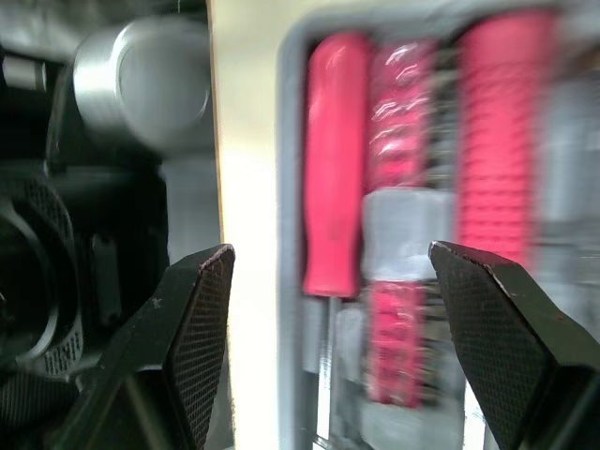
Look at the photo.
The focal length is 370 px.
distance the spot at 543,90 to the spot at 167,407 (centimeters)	13.1
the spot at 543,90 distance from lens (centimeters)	11.3
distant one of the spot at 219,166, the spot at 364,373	spot at 219,166
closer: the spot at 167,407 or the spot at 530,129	spot at 167,407
